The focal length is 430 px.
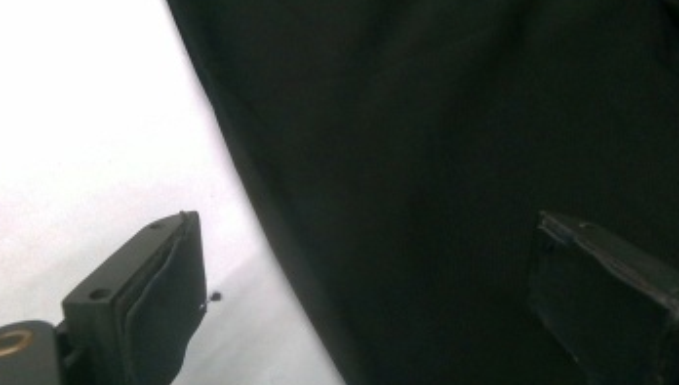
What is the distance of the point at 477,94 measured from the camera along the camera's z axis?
0.582 feet

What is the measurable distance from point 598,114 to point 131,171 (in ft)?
0.609

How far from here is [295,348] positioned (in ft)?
0.389

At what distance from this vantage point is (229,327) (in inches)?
4.65

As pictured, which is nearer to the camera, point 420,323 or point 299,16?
point 420,323

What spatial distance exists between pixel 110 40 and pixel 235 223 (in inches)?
3.53

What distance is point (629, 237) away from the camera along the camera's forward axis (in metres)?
0.159

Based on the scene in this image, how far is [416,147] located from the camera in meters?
0.160

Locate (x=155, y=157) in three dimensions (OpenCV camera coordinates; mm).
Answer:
(-61, -12, 139)

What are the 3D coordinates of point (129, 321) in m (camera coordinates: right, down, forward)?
(-0.033, 0.020, 0.064)

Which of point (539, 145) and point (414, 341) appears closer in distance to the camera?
point (414, 341)

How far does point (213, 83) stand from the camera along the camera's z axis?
0.514ft

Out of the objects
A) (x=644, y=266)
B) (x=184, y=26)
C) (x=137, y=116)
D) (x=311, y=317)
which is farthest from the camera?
(x=184, y=26)

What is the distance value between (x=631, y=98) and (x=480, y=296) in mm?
125

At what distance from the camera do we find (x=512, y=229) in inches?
5.93

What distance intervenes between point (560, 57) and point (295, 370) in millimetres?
176

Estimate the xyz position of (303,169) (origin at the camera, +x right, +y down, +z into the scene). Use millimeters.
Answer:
(-13, -8, 147)

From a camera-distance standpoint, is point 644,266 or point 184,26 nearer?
point 644,266

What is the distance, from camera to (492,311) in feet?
0.443

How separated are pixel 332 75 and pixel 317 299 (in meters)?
0.089

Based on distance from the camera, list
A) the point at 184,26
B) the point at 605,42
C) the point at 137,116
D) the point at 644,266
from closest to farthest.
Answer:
the point at 644,266 → the point at 137,116 → the point at 184,26 → the point at 605,42

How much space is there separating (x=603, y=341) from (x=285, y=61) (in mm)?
139

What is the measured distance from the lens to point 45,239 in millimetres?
120
